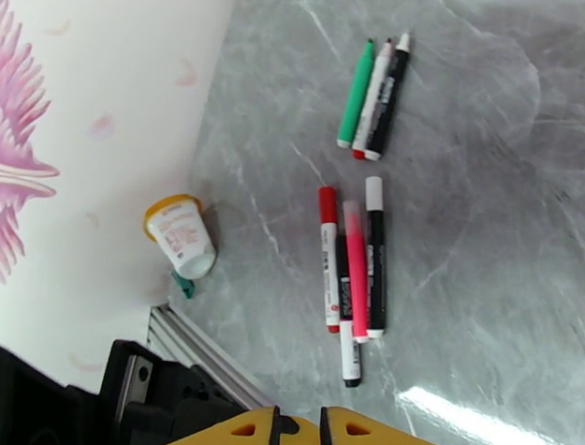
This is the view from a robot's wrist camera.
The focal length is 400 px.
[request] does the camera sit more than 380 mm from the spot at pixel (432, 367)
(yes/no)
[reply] no
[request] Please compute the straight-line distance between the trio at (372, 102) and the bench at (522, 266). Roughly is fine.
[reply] 206 mm
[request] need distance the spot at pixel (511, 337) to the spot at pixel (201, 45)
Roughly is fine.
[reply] 707 mm
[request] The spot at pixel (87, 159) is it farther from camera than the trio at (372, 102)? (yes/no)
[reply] yes
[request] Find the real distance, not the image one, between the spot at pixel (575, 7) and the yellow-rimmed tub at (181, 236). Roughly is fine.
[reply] 549 mm
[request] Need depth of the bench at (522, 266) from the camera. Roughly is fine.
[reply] 252 mm
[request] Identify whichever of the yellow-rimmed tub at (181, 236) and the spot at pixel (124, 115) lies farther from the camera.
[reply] the spot at pixel (124, 115)
